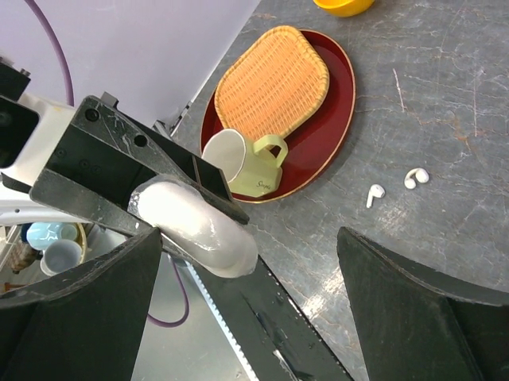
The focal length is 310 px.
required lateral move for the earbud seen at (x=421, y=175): Right
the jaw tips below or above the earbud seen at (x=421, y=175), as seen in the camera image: Below
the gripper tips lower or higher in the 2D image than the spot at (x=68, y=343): Higher
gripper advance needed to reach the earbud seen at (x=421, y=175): 0.17 m
